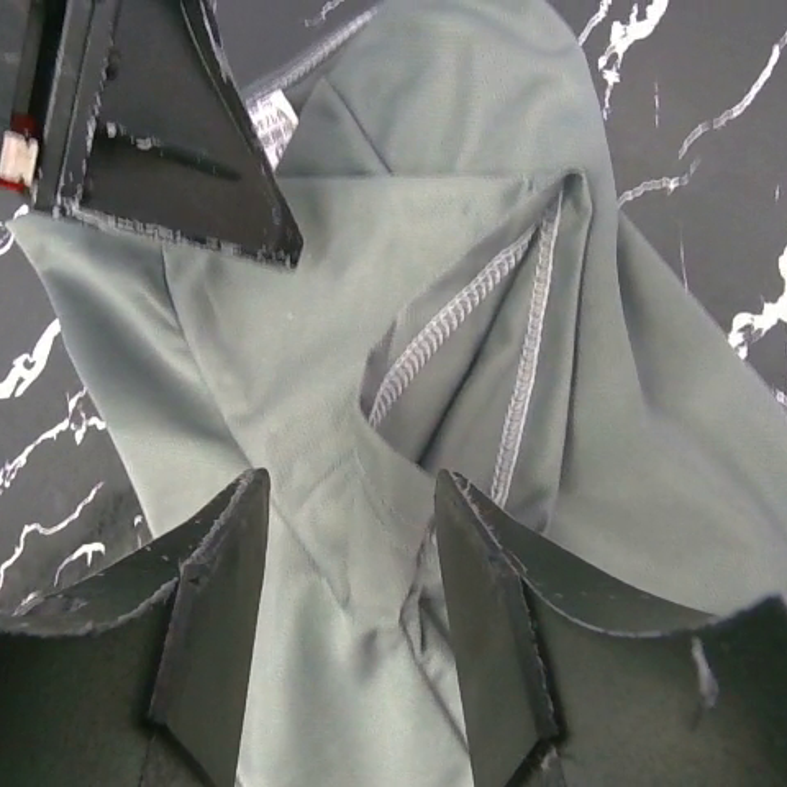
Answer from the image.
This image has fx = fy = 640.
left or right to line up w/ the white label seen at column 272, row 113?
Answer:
left
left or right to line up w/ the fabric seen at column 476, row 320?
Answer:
right
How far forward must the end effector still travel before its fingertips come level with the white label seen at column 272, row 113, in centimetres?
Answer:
~17cm
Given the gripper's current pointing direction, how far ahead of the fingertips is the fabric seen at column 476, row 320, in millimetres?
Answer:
~73mm
